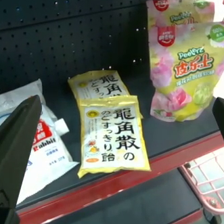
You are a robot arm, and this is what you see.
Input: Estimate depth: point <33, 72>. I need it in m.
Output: The depth is 0.54m.
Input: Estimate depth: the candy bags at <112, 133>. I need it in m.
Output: The depth is 0.45m.
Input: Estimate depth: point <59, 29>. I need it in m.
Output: The depth is 0.50m.
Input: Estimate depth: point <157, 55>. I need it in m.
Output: The depth is 0.42m.
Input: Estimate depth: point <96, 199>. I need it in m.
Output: The depth is 0.42m.
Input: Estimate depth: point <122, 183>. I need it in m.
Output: The depth is 0.43m.
